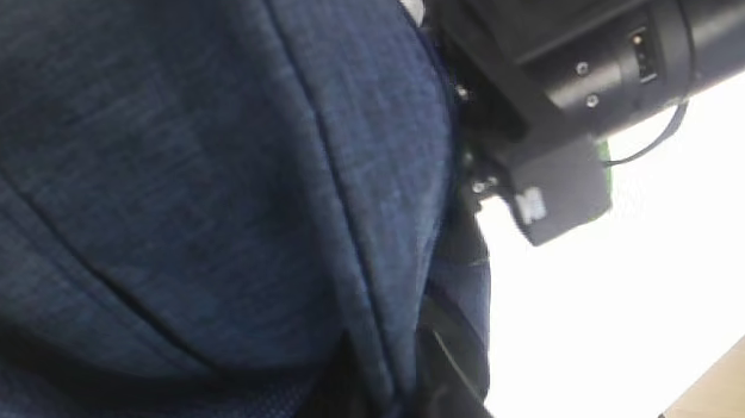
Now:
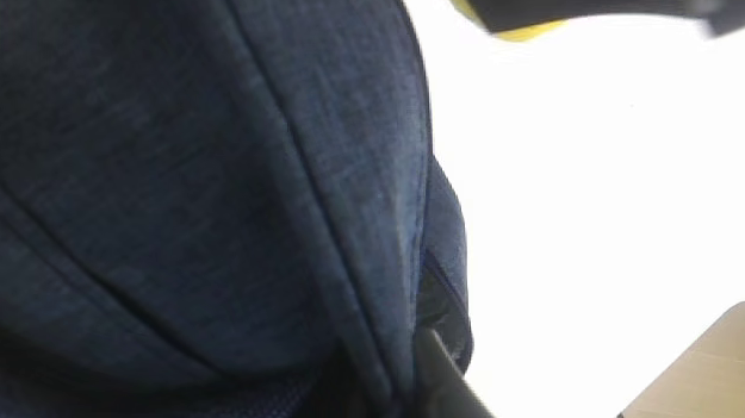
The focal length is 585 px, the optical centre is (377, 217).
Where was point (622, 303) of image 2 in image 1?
[664, 301]
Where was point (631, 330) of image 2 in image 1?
[673, 329]
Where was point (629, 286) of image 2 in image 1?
[672, 283]
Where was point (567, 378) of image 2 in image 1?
[607, 377]
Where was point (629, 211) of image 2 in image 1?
[672, 206]
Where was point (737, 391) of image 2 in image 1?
out of view
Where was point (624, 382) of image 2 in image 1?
[665, 383]
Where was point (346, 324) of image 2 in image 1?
moved
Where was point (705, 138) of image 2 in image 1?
out of view
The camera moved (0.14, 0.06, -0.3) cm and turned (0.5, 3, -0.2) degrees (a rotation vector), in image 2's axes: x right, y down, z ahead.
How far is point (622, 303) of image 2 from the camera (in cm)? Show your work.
Match in image 1: (664, 301)
Lens distortion: small
Without the rotation = (664, 301) rotated by (-0.5, -3, 0.2) degrees = (627, 305)
Shift in x = 627 - 622 = 5 px, too small to triangulate
Estimated depth: about 36.5 cm
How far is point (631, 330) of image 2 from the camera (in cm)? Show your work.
Match in image 1: (673, 329)
Lens distortion: small
Without the rotation = (673, 329) rotated by (-0.5, -3, 0.2) degrees = (636, 332)
Shift in x = 636 - 631 = 5 px, too small to triangulate
Estimated depth: about 36.7 cm
